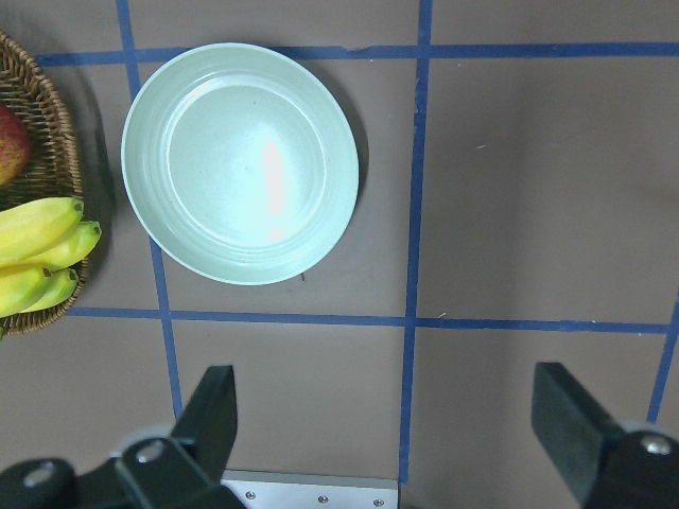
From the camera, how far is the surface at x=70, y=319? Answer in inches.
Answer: 19.6 inches
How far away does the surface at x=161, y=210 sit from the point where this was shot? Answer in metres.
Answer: 0.433 metres
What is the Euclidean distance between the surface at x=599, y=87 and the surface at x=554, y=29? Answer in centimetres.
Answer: 5.8 centimetres
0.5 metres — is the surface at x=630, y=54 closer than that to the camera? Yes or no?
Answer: yes
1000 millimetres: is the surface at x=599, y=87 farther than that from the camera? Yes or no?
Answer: no
